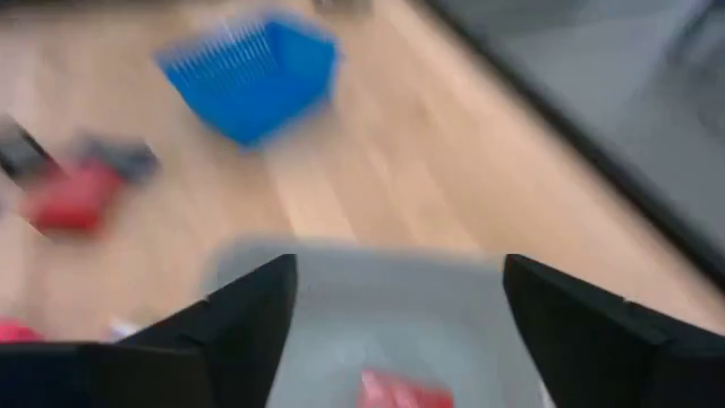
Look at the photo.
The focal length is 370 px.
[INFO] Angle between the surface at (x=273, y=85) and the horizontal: 2 degrees
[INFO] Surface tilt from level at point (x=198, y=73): 82 degrees
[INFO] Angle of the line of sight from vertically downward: 38 degrees
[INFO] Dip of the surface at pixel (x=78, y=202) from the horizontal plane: 5 degrees
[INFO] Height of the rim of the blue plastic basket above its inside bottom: 5.5 cm
